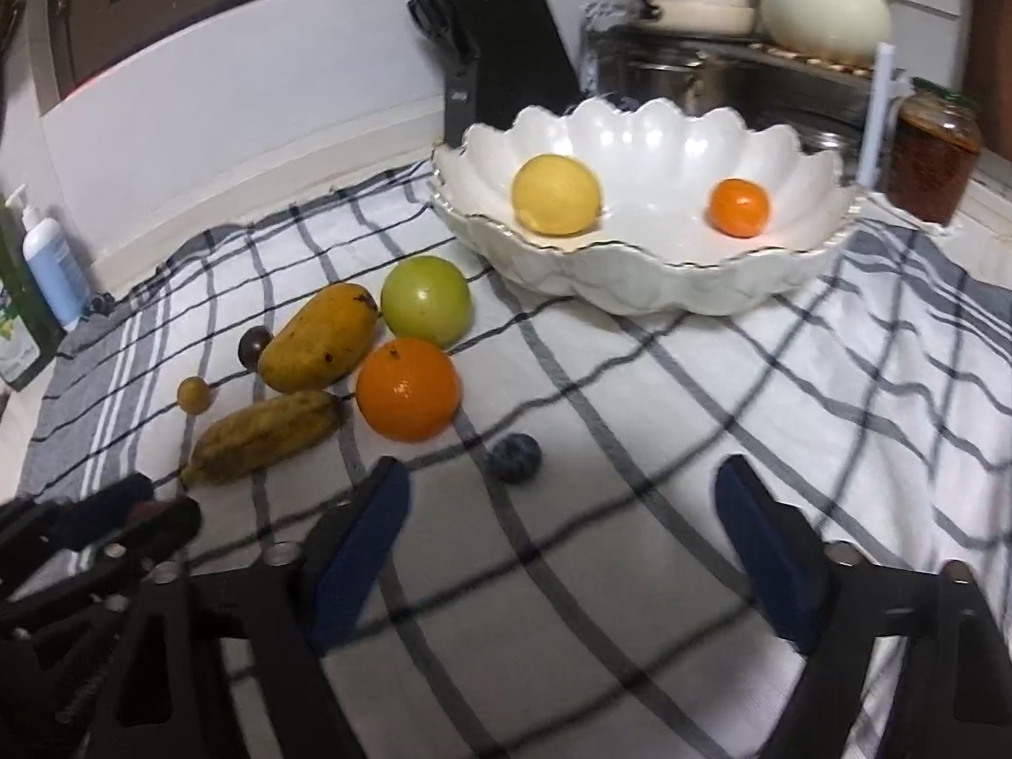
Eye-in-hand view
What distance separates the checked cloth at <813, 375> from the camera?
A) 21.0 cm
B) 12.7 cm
A)
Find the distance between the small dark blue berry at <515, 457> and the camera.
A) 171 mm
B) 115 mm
A)
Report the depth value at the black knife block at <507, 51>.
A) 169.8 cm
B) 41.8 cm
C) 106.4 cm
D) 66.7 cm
B)
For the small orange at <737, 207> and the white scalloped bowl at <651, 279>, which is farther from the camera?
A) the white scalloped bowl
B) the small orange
B)
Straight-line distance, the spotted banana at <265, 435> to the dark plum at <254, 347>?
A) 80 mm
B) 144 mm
A)
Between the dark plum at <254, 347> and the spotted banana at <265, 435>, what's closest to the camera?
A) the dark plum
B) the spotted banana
B)
